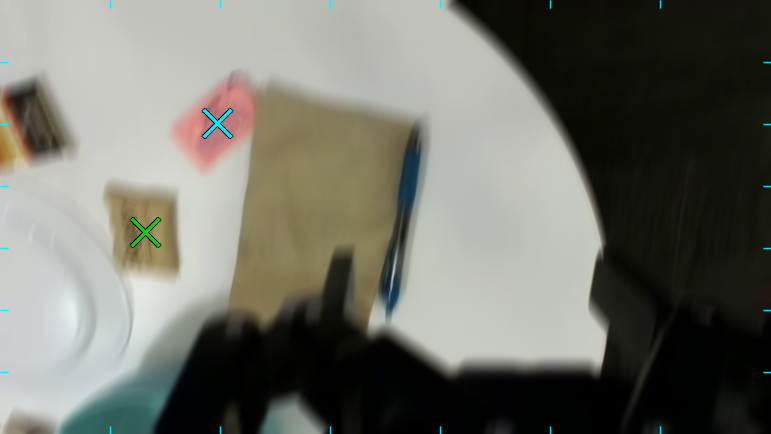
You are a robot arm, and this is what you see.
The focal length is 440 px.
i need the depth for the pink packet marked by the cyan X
Approx. 286 mm.

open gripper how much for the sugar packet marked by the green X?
Approx. 45 mm.

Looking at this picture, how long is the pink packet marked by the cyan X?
Approx. 61 mm.

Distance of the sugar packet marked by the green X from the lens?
Approx. 306 mm.

